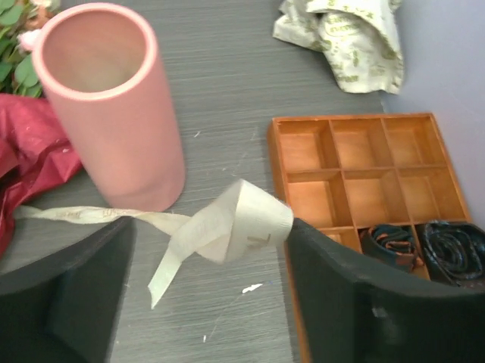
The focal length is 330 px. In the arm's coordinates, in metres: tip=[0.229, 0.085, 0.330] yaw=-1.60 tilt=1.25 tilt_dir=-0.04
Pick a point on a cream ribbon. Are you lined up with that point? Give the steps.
Cream ribbon: pixel (241, 224)
Going straight down, the gripper lands at: (206, 232)
Gap right in the picture: about 0.015 m
Gap up in the picture: about -0.001 m
Picture right, in the arm's axes = (cos(yaw), sin(yaw)) = (cos(-1.60), sin(-1.60)) = (-0.029, -1.000)
Picture up, in the arm's axes = (-sin(yaw), cos(yaw)) = (1.000, -0.029)
Move = gap right * picture right + gap up * picture up = 0.015 * (-0.029, -1.000) + (-0.001) * (1.000, -0.029) = (-0.001, -0.015) m
Goal = tip + move = (0.229, 0.085) + (-0.001, -0.015) = (0.228, 0.070) m
Length of the move = sqrt((-0.001)^2 + (-0.015)^2) = 0.015 m
Lined up (within 0.02 m)? 0.015 < 0.02, so yes
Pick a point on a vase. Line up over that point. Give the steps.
Vase: pixel (98, 66)
Going straight down, the gripper lands at: (206, 232)
Gap right in the picture: about -0.096 m
Gap up in the picture: about 0.168 m
Picture right, in the arm's axes = (cos(yaw), sin(yaw)) = (cos(-1.60), sin(-1.60)) = (-0.029, -1.000)
Picture up, in the arm's axes = (-sin(yaw), cos(yaw)) = (1.000, -0.029)
Move = gap right * picture right + gap up * picture up = -0.096 * (-0.029, -1.000) + 0.168 * (1.000, -0.029) = (0.171, 0.091) m
Goal = tip + move = (0.229, 0.085) + (0.171, 0.091) = (0.400, 0.176) m
Length of the move = sqrt(0.171^2 + 0.091^2) = 0.194 m
Lined up to begin with (within 0.02 m)? 0.194 >= 0.02, so no
